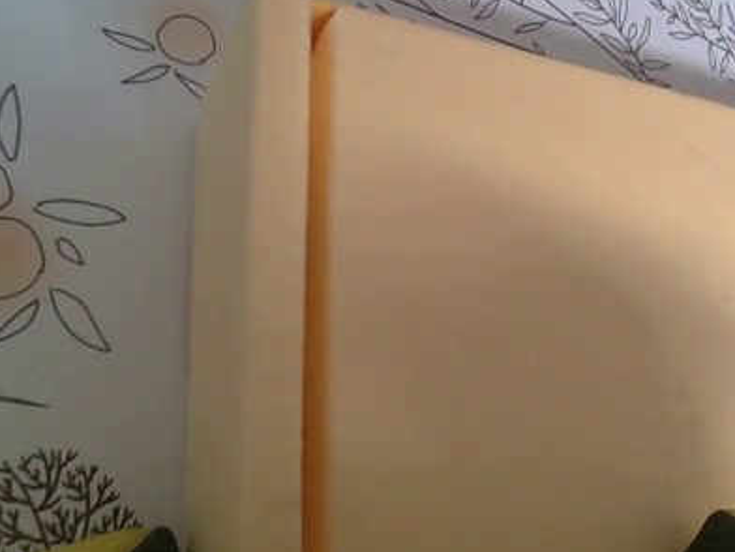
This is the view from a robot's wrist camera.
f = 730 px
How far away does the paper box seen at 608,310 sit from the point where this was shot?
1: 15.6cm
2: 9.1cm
2
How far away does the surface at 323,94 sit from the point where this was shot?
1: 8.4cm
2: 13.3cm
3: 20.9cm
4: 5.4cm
1
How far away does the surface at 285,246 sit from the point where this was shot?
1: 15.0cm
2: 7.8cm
2
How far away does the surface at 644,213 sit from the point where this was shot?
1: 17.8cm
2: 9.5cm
2
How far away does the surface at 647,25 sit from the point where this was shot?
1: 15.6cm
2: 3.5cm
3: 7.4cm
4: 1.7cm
1
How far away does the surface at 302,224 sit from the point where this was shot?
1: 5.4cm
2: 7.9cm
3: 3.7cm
2
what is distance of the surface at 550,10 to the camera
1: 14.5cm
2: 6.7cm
1
